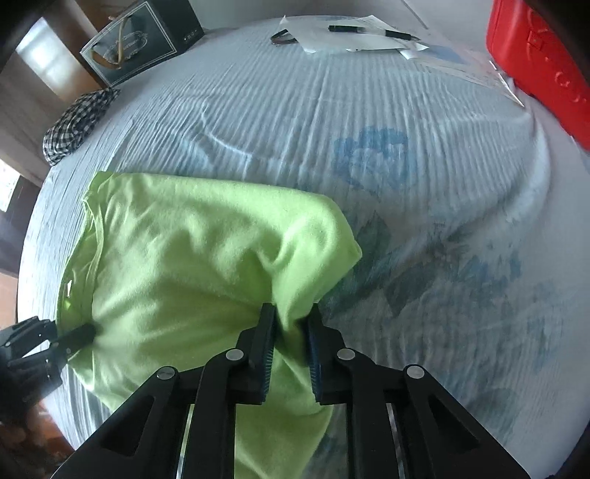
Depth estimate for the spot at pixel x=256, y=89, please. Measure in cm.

20.1

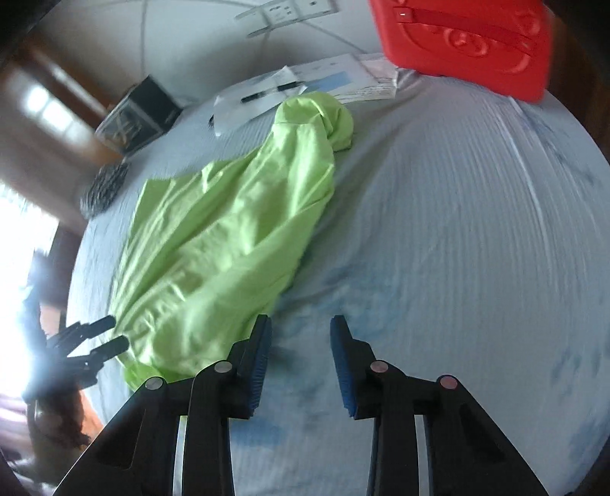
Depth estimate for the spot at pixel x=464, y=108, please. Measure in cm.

23.4

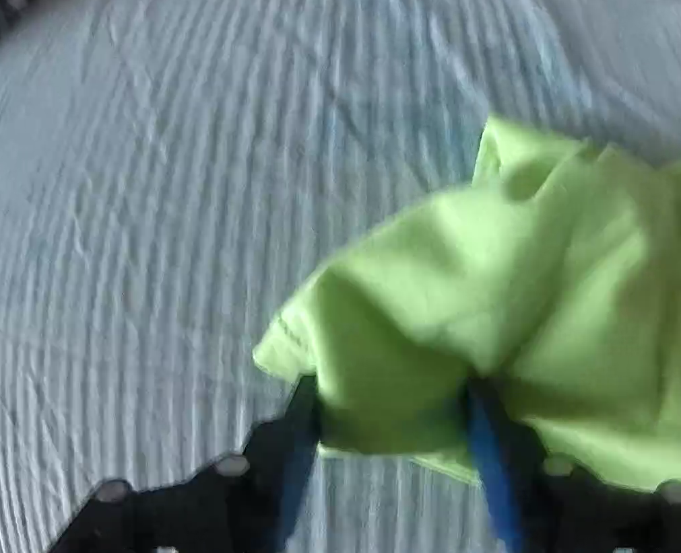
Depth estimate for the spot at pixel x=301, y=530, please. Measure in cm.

12.0

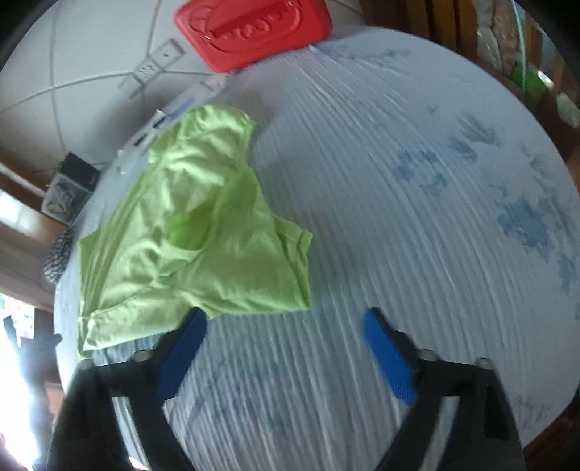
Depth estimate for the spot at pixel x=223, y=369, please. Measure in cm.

17.8

